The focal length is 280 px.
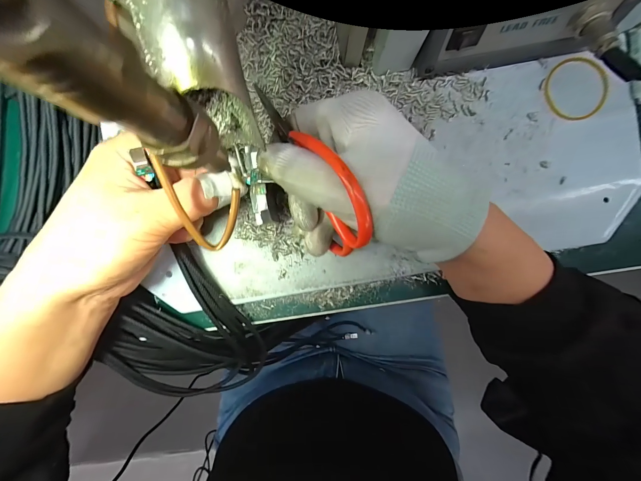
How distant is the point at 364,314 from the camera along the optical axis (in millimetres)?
425

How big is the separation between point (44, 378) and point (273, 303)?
0.471 ft

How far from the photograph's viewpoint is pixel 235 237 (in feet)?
0.704

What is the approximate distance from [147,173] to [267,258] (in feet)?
0.312

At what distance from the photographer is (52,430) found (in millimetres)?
195

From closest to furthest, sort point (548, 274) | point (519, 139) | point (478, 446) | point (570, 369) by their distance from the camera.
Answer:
1. point (548, 274)
2. point (570, 369)
3. point (519, 139)
4. point (478, 446)

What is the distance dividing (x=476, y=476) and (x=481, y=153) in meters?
0.442

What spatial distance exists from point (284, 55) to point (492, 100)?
0.522ft

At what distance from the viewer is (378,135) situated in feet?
0.455

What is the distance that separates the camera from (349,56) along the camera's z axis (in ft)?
0.673

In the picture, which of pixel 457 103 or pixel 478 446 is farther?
pixel 478 446

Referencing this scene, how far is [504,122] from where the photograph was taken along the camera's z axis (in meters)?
0.212

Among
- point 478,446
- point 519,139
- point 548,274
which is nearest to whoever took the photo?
point 548,274

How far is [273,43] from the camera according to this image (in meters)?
0.209

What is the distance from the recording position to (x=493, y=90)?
0.690ft

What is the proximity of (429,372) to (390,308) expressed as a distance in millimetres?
107

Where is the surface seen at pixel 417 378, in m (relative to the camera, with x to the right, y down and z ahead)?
(0.137, 0.196, 0.398)

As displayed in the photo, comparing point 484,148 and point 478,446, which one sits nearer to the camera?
point 484,148

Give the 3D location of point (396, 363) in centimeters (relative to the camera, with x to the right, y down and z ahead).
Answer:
(11.0, 17.9, 40.8)

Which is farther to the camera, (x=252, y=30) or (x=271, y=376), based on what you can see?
(x=271, y=376)

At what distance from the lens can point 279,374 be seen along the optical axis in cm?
40.3

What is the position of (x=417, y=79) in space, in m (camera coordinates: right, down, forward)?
(0.072, -0.120, 0.210)

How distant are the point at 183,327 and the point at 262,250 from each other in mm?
92
